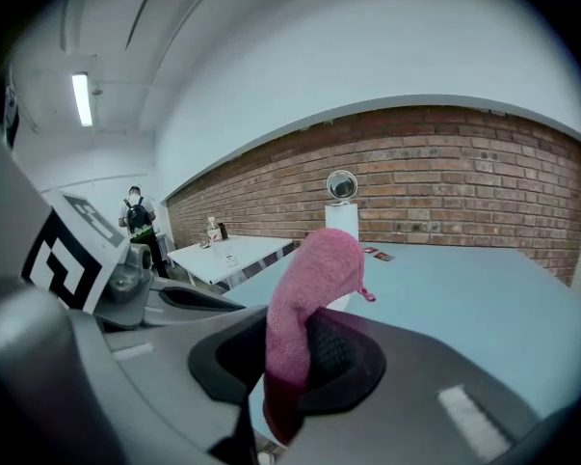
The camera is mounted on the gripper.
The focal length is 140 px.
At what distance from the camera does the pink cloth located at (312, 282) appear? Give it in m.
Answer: 0.086
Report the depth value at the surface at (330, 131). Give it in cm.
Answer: 68.8
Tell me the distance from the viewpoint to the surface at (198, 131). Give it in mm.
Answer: 1166
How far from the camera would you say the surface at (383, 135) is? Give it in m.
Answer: 0.553
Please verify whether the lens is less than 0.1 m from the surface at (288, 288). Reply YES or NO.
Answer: YES
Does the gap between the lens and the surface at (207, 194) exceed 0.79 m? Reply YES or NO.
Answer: YES
